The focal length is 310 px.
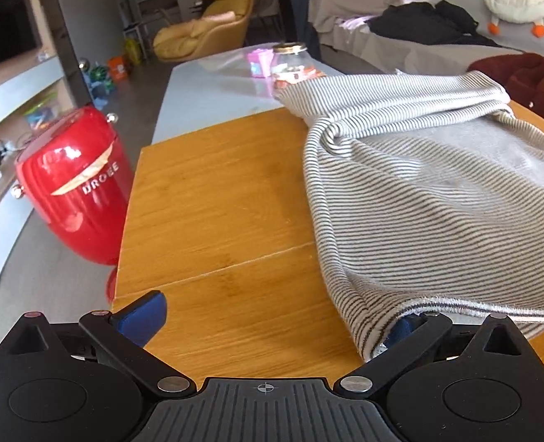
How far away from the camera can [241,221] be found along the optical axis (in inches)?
10.13

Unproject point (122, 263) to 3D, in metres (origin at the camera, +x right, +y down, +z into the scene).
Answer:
(-0.127, 0.036, 0.242)

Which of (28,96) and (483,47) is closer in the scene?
(483,47)

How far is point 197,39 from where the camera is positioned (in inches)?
74.23

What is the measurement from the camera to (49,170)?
494mm

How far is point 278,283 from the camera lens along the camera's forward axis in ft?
0.67

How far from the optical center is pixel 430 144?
0.878ft

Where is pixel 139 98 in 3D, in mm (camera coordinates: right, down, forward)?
(-1283, -1201, 2674)

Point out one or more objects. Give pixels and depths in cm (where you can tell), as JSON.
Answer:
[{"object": "glass jar", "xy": [290, 65]}, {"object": "red appliance", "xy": [77, 185], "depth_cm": 51.3}, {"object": "wooden table", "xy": [222, 202], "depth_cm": 28.0}, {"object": "grey-and-white striped garment", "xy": [442, 202], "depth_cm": 20.7}]

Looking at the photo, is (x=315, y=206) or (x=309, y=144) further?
(x=309, y=144)

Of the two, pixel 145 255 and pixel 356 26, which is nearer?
pixel 145 255

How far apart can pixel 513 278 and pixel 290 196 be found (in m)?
0.19

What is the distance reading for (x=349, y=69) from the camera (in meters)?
1.84

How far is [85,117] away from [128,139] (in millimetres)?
1480

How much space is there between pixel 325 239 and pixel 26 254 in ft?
5.00

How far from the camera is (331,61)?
2114 mm

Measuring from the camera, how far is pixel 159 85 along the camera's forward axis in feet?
9.49

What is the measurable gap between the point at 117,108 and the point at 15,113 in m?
1.13
